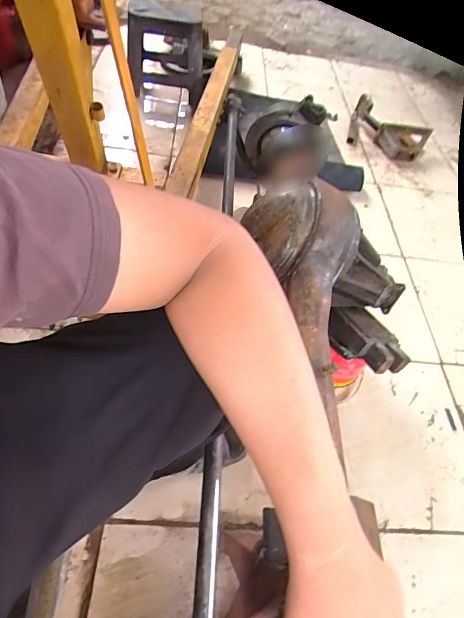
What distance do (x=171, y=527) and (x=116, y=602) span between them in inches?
5.35

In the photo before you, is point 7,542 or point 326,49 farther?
point 326,49

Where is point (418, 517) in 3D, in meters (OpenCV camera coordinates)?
(0.367, 0.412, 0.776)

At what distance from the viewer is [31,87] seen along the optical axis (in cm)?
102.4

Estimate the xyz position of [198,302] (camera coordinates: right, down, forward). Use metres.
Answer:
(-0.026, -0.005, 0.297)

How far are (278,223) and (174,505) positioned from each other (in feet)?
1.830

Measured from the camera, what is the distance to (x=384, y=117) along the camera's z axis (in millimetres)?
1486

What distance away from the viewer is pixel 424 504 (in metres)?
0.790

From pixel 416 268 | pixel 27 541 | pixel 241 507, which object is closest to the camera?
pixel 27 541

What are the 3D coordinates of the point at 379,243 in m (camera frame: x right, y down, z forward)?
(0.431, -0.193, 1.146)

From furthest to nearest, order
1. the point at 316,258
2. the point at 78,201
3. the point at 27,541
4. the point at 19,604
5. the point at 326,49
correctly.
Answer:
the point at 326,49 → the point at 316,258 → the point at 19,604 → the point at 27,541 → the point at 78,201

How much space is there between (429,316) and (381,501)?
0.496 metres

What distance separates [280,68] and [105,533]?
1539 millimetres

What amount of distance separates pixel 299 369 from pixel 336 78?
4.937ft

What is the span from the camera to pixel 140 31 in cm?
93.9

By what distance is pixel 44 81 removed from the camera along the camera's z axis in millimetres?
693

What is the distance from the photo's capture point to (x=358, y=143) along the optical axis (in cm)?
134.0

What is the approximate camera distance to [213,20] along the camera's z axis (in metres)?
1.317

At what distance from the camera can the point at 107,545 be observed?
69.2cm

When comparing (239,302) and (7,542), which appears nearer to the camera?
(239,302)

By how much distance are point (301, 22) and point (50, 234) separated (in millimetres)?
1682

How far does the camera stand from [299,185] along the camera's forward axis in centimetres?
88.5

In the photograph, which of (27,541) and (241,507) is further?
(241,507)
